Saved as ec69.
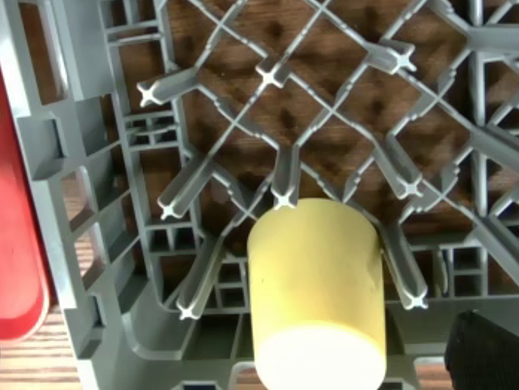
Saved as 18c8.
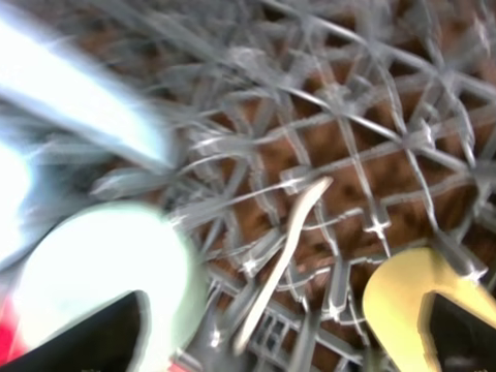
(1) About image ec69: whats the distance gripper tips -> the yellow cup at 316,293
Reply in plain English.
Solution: The fingertips are 12.2 centimeters from the yellow cup at 316,293.
